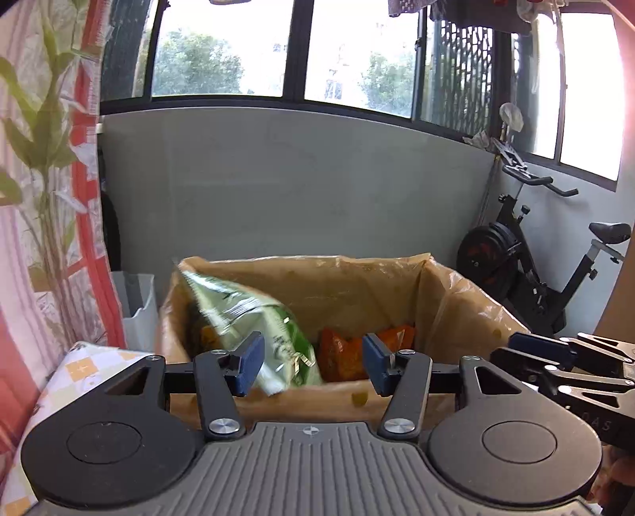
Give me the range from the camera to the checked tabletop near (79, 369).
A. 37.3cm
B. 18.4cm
A.
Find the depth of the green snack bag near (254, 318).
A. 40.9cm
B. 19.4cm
B.
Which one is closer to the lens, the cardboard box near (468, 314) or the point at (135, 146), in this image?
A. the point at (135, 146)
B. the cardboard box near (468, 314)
B.
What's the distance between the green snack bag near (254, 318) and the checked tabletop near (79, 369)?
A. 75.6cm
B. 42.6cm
B.
